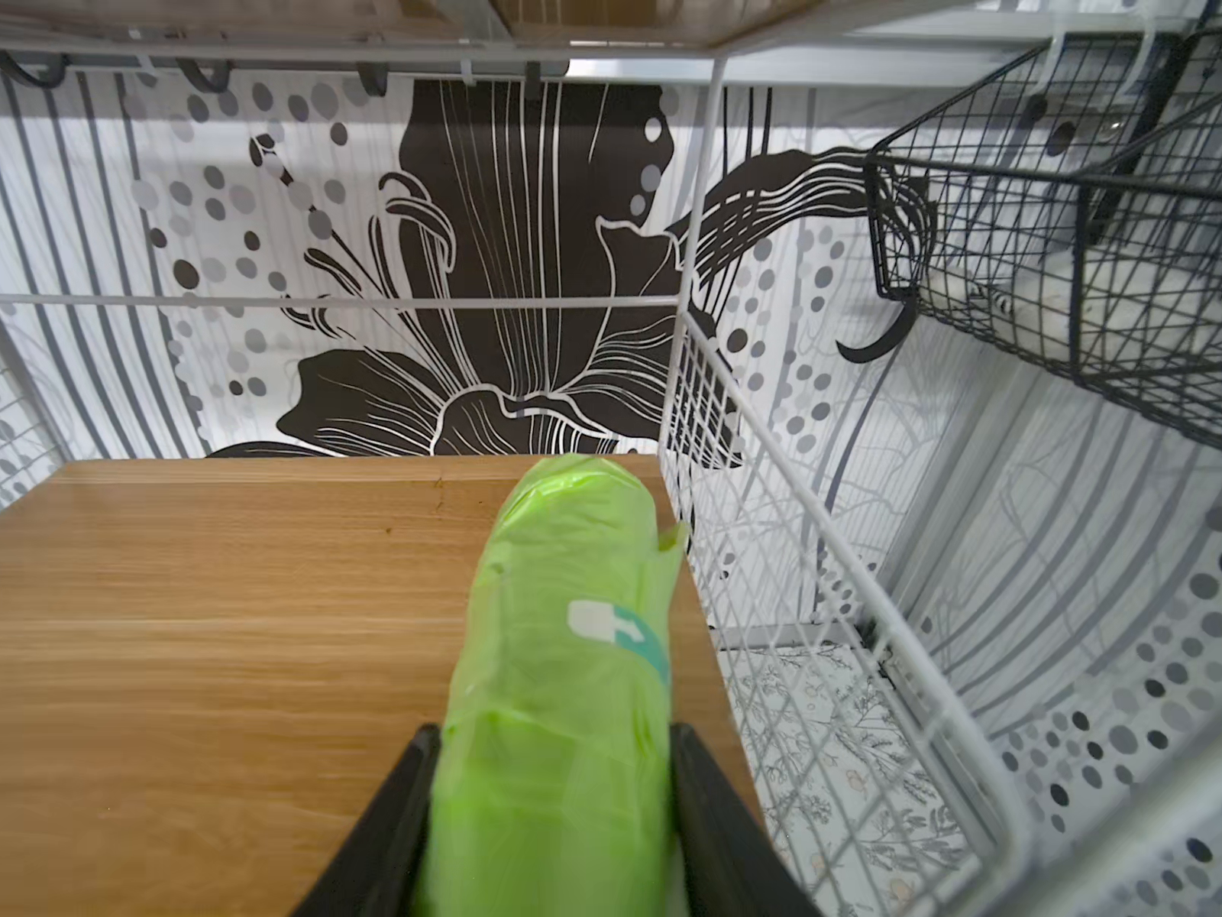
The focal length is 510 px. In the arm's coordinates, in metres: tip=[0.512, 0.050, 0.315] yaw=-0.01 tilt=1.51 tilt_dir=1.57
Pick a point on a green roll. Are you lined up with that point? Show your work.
Green roll: at (559, 674)
Spot straight below the gripper: (557, 751)
Offset right in the picture: about 0.000 m
Offset up in the picture: about 0.005 m
Picture right, in the arm's axes = (cos(yaw), sin(yaw)) = (cos(-0.01), sin(-0.01)) = (1.000, -0.010)
Picture up, in the arm's axes = (-sin(yaw), cos(yaw)) = (0.010, 1.000)
Move = offset right * picture right + offset up * picture up = 0.000 * (1.000, -0.010) + 0.005 * (0.010, 1.000) = (0.000, 0.005) m
New position = tip + move = (0.512, 0.050) + (0.000, 0.005) = (0.512, 0.055) m
Length of the move = sqrt(0.000^2 + 0.005^2) = 0.005 m
Lined up (within 0.02 m)? 0.005 < 0.02, so yes
